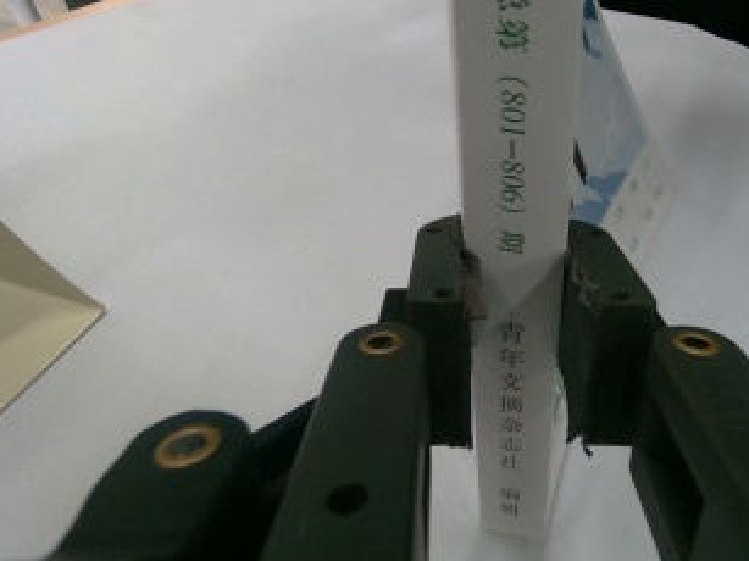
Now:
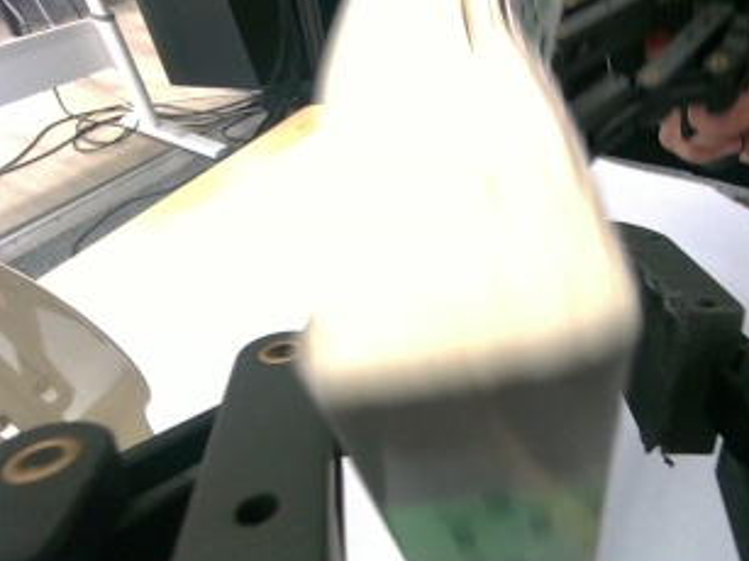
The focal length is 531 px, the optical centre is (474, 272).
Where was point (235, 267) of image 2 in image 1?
[112, 71]
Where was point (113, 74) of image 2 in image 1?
[2, 10]
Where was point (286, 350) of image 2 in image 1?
on the gripper
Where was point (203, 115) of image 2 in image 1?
hidden
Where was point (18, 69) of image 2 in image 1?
out of view
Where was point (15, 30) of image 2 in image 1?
out of view
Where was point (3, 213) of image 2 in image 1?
out of view
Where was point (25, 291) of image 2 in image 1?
out of view
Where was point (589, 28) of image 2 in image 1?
out of view
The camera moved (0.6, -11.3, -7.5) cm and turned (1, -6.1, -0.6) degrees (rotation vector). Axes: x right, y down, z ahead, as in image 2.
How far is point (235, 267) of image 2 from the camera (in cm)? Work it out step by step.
Same point in image 1: (112, 71)
Lens distortion: small
Corrected for the turn = (112, 71) rotated by (-1, 6.1, 0.6) degrees = (193, 90)
Parallax in y = 90 - 267 = -177 px
Pixels from centre = 90 - 272 = -182 px
Depth = (focal length × move down - pixels from centre × move ahead) / parallax = (531 × (-11.3) - (-182) × (-7.5)) / (-177) = (-6000.3 - 1365) / (-177) = -7365.3 / (-177) = 41.6 cm
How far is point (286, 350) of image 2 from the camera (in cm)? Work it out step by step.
Same point in image 1: it moves with the camera, so can't triangulate
Depth ≈ 7.5 cm
